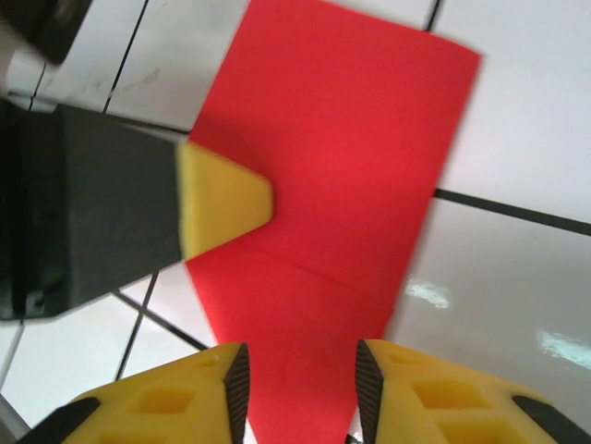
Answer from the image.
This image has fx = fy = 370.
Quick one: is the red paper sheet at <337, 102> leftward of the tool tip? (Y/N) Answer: N
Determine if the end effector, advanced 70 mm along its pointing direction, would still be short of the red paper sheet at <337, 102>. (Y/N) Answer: Y
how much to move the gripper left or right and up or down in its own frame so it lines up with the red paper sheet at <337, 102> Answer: 17 mm to the right, 49 mm up
